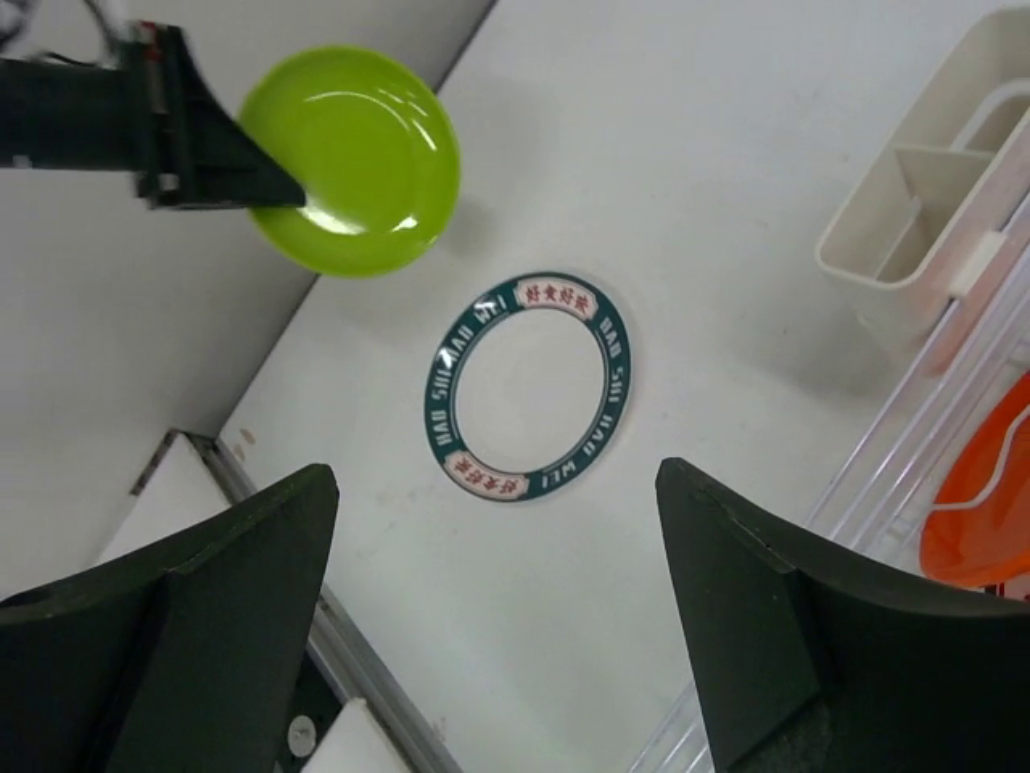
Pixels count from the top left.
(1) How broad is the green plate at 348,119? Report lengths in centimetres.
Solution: ~11.4 centimetres.
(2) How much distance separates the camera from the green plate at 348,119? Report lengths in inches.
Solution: ~16.7 inches.
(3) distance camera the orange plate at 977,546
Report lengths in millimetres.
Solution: ~257 millimetres.
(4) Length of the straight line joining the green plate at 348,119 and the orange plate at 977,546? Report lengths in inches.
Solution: ~16.6 inches.
